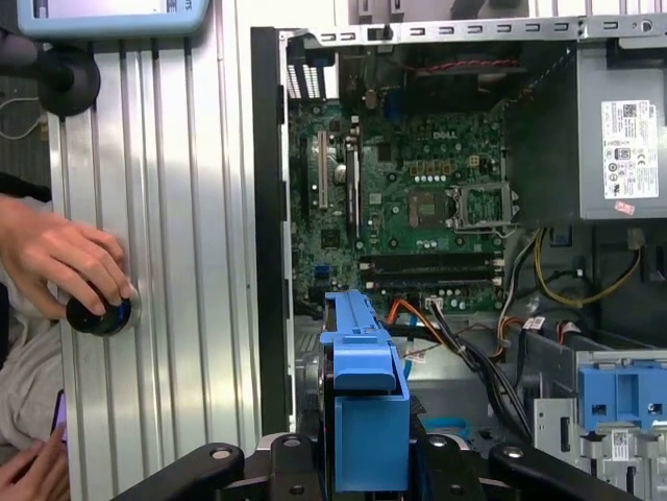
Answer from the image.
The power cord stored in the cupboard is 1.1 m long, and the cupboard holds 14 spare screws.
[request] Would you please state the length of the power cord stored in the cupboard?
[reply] 1.1 m
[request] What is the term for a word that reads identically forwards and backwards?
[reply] Such a word is called a palindrome.
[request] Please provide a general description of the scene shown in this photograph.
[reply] An open desktop computer case lies beside a ribbed metal surface, with its green circuit board, power supply and cables exposed. A blue plastic part appears in the foreground near black gripper hardware. At the left, a person's hand rests on a round black object.
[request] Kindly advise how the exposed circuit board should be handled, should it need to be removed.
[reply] By its edges, with static protection
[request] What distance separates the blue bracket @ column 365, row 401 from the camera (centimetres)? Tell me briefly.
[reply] The depth is 12 cm.
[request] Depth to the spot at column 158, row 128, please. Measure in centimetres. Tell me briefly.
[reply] I'd estimate 50 cm.
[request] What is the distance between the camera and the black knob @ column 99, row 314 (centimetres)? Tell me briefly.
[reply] It's about 44 cm away.
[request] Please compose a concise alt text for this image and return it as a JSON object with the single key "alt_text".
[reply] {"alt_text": "Overhead view of an opened desktop computer, with a blue plastic part in the foreground and a hand at the left."}
